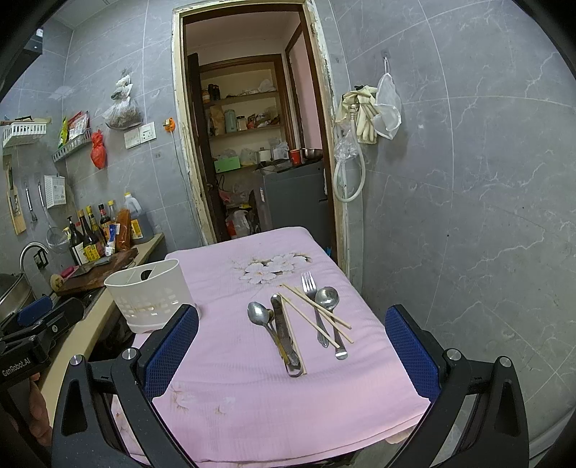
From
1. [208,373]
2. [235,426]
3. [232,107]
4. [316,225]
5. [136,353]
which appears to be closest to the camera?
[136,353]

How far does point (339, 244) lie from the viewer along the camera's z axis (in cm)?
128.9

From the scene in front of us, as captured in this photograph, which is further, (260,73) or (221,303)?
(260,73)

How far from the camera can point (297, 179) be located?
142.5 cm

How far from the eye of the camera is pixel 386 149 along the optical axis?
0.819 metres

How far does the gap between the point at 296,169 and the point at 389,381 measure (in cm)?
135.2

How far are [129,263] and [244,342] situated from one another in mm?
628

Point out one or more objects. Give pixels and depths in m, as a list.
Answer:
- worktop (252, 403): 0.229 m
- doorway (252, 144): 2.171 m
- spoon (258, 314): 0.384 m
- fork (310, 288): 0.453 m

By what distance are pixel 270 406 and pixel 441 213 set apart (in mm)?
725

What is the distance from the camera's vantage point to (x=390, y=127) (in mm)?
667

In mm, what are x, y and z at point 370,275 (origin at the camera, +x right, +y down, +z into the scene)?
(477, 192, 1239)

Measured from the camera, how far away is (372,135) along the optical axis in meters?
0.829

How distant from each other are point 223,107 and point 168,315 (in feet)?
7.397

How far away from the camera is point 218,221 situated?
5.719ft

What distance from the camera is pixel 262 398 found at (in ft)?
0.780

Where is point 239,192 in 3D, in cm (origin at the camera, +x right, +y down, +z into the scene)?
(-50.0, -50.6, 216.1)

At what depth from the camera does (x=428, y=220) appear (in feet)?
2.254

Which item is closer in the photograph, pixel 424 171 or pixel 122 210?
pixel 424 171
